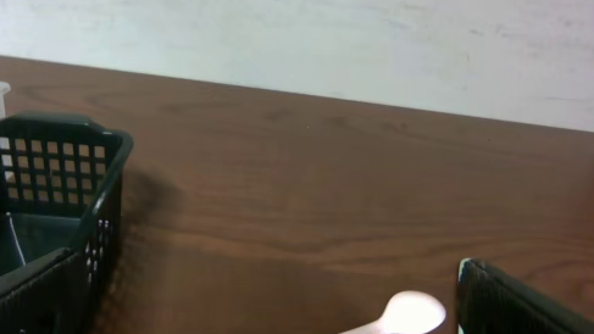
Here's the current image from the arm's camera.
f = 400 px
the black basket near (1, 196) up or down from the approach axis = down
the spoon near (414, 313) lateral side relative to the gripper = right
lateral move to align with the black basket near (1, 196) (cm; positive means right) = -22
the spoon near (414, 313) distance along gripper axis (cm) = 14
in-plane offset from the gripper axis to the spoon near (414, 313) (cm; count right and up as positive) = 11, -17
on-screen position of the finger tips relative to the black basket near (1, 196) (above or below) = below
